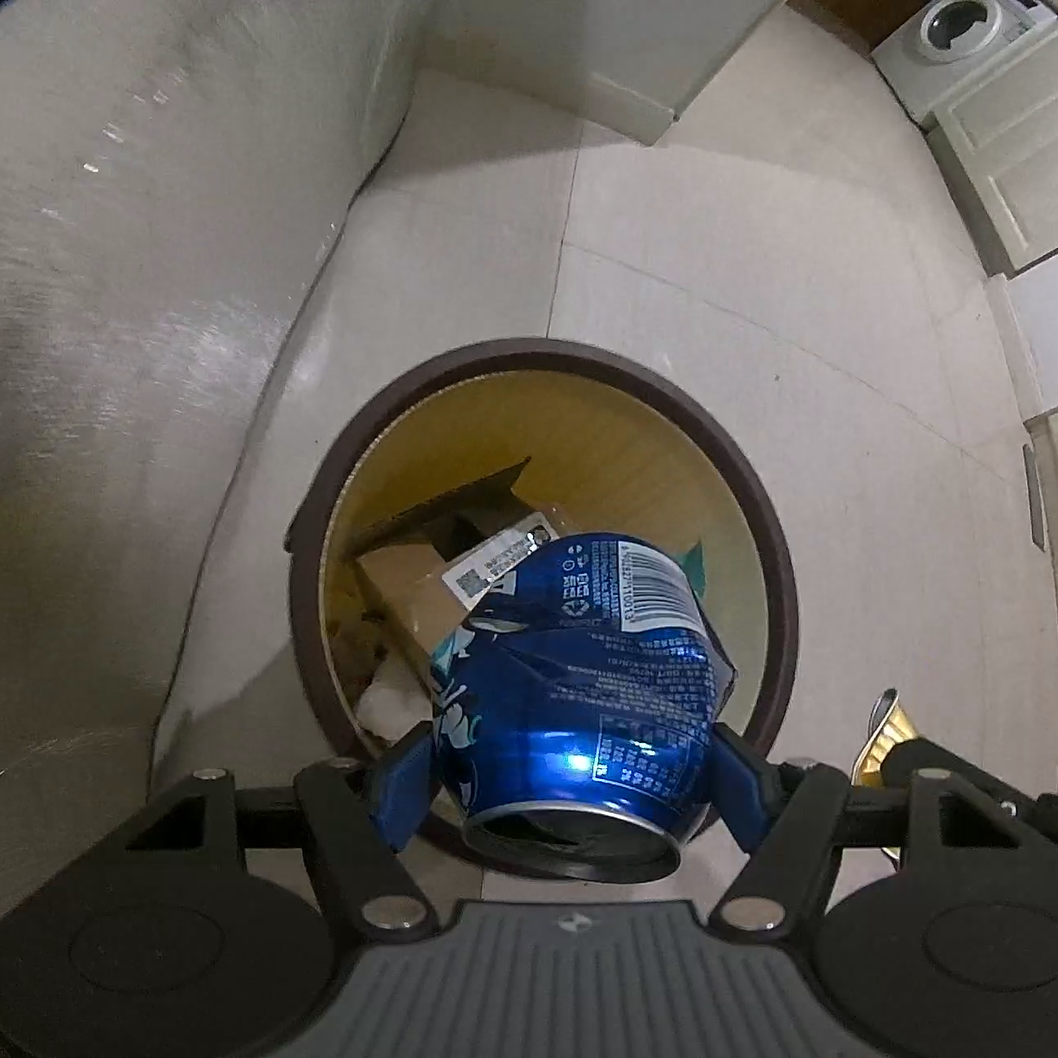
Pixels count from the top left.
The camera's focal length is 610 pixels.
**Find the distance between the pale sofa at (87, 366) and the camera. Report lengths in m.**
around 0.158 m

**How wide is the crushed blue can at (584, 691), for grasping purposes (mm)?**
around 68 mm

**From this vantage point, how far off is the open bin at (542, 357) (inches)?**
around 10.8 in

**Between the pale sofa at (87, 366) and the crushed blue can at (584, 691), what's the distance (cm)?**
around 21.1 cm

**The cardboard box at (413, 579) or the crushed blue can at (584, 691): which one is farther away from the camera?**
the cardboard box

